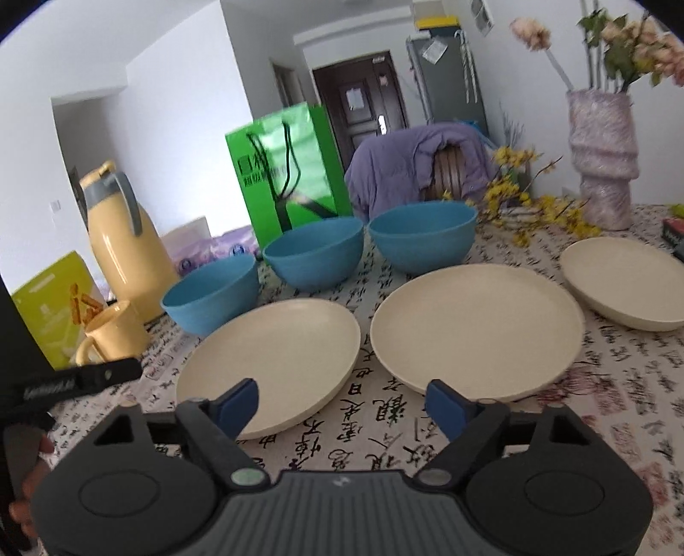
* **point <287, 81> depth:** 314.6 centimetres.
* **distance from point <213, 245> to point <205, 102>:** 256.7 centimetres.
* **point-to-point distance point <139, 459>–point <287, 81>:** 424.6 centimetres.
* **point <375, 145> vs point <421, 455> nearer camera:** Point <421, 455>.
